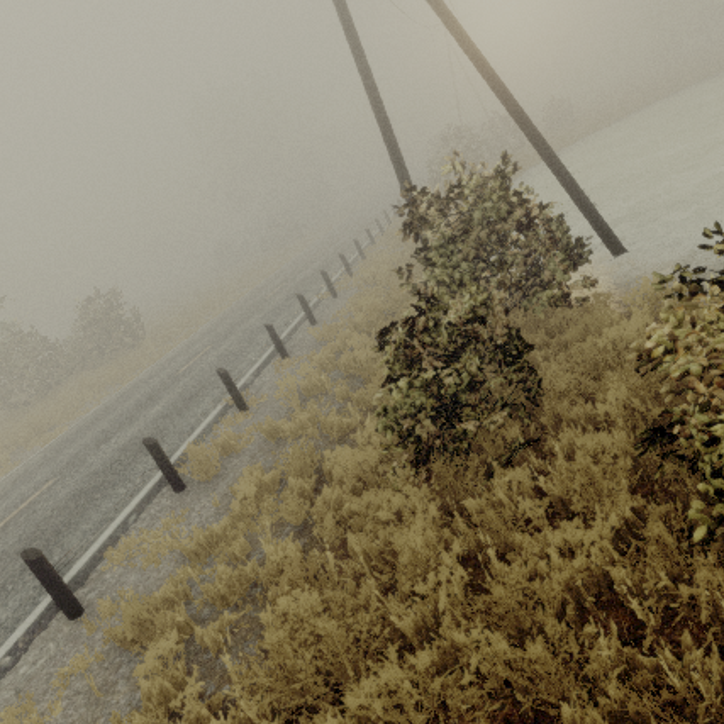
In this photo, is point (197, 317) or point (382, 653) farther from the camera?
point (197, 317)

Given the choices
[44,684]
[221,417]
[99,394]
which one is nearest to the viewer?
[44,684]

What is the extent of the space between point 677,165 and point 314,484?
50.8ft

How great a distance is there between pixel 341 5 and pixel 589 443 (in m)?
9.44

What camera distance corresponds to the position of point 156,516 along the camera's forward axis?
9.01 meters

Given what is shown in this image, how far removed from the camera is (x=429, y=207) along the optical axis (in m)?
8.06

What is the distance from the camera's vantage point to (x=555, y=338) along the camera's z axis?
7.96 metres

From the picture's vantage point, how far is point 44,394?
25948mm

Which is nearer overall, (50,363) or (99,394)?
(99,394)

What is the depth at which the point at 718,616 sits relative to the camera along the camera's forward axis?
3.45 m

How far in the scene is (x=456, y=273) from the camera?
7.65 meters

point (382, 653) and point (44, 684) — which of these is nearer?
point (382, 653)

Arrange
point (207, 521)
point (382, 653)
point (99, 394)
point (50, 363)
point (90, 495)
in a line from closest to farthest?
point (382, 653) < point (207, 521) < point (90, 495) < point (99, 394) < point (50, 363)

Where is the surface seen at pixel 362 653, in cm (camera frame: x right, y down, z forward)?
(2, 226, 451)

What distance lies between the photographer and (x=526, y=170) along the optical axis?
94.1 ft

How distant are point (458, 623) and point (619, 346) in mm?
3944

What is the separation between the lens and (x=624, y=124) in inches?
1142

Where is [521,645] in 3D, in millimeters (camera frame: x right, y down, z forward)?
(1228, 2121, 4267)

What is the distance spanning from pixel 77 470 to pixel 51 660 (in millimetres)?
6245

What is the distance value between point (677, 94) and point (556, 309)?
104 feet

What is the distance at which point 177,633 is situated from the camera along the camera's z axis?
550cm

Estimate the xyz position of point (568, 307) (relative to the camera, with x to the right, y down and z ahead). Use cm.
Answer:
(350, -94, 885)
